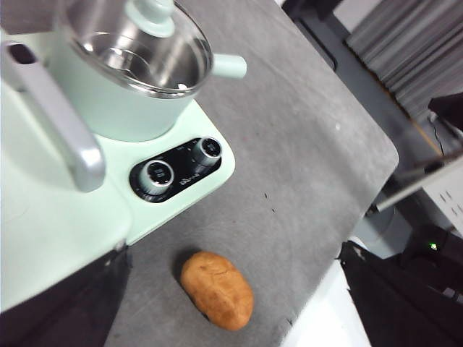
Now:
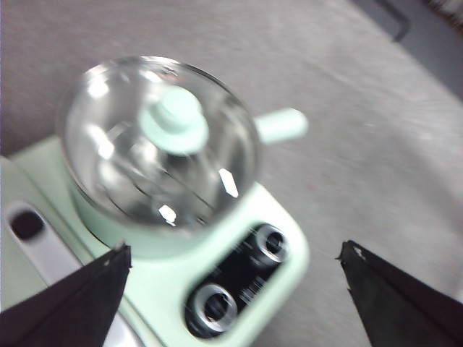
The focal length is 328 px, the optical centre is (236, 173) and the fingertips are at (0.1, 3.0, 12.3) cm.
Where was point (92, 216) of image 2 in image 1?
[69, 70]
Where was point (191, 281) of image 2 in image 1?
[138, 160]
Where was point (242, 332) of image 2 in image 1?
[175, 199]
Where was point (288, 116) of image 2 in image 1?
[234, 59]
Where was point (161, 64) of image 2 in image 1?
out of view
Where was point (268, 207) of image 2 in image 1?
[208, 128]
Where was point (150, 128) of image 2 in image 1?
[132, 12]
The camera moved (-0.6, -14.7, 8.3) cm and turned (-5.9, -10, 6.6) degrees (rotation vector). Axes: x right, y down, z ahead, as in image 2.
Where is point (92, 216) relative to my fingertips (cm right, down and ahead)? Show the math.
In image 1: (69, 70)
Lens distortion: small
With the camera's turn undone = (69, 70) rotated by (5.9, 10, -6.6) degrees = (120, 57)
Parallax in y = 57 - 216 = -159 px
Pixels from centre = 57 - 173 = -116 px
Depth = (focal length · move down - pixels from centre · move ahead) / parallax = (328 · (-14.7) - (-116) · 8.3) / (-159) = (-4821.6 - (-962.8)) / (-159) = -3858.8 / (-159) = 24.3 cm
Right of the camera = (x - centre x) · depth / focal length = (92 - 236) · 24.3 / 328 = -10.7 cm
Down from the camera = (y - centre y) · depth / focal length = (216 - 173) · 24.3 / 328 = 3.2 cm
Offset = (right, down, depth) - fingertips = (-10.7, 3.2, 24.3) - (0.1, 3.0, 12.3) = (-10.8, 0.2, 12.0) cm
Between the fingers? no
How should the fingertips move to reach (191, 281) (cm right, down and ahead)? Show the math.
In image 1: (138, 160)
Lens distortion: small
With the camera's turn undone = (138, 160) rotated by (5.9, 10, -6.6) degrees = (195, 135)
Parallax in y = 135 - 281 = -146 px
Pixels from centre = 135 - 173 = -38 px
Depth = (focal length · move down - pixels from centre · move ahead) / parallax = (328 · (-14.7) - (-38) · 8.3) / (-146) = (-4821.6 - (-315.4)) / (-146) = -4506.2 / (-146) = 30.9 cm
Right of the camera = (x - centre x) · depth / focal length = (191 - 236) · 30.9 / 328 = -4.2 cm
Down from the camera = (y - centre y) · depth / focal length = (281 - 173) · 30.9 / 328 = 10.2 cm
Offset = (right, down, depth) - fingertips = (-4.2, 10.2, 30.9) - (0.1, 3.0, 12.3) = (-4.3, 7.2, 18.6) cm
Between the fingers? no
